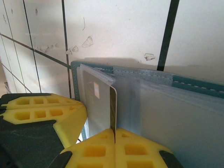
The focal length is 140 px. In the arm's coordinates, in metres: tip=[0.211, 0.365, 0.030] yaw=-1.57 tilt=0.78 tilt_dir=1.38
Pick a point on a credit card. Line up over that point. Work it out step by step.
Credit card: pixel (112, 105)
Spot straight below the gripper: (131, 124)
Offset right in the picture ≈ -0.001 m
Offset up in the picture ≈ 0.024 m
Picture right, in the arm's axes = (cos(yaw), sin(yaw)) = (cos(-1.57), sin(-1.57)) = (0.001, -1.000)
Picture up, in the arm's axes = (-sin(yaw), cos(yaw)) = (1.000, 0.001)
Move = offset right × picture right + offset up × picture up = -0.001 × (0.001, -1.000) + 0.024 × (1.000, 0.001) = (0.024, 0.001) m
New position = tip + move = (0.211, 0.365) + (0.024, 0.001) = (0.235, 0.366) m
Length of the move = √(0.024² + 0.001²) = 0.024 m
Lined up already (within 0.02 m)? 0.024 ≥ 0.02, so no
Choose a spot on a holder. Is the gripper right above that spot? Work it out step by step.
Holder: pixel (195, 86)
Spot straight below the gripper: (131, 124)
Offset right in the picture ≈ 0.039 m
Offset up in the picture ≈ 0.042 m
Picture right, in the arm's axes = (cos(yaw), sin(yaw)) = (cos(-1.57), sin(-1.57)) = (0.001, -1.000)
Picture up, in the arm's axes = (-sin(yaw), cos(yaw)) = (1.000, 0.001)
Move = offset right × picture right + offset up × picture up = 0.039 × (0.001, -1.000) + 0.042 × (1.000, 0.001) = (0.042, -0.039) m
New position = tip + move = (0.211, 0.365) + (0.042, -0.039) = (0.253, 0.326) m
Length of the move = √(0.042² + (-0.039)²) = 0.057 m
Lined up (within 0.02 m)? 0.057 ≥ 0.02, so no
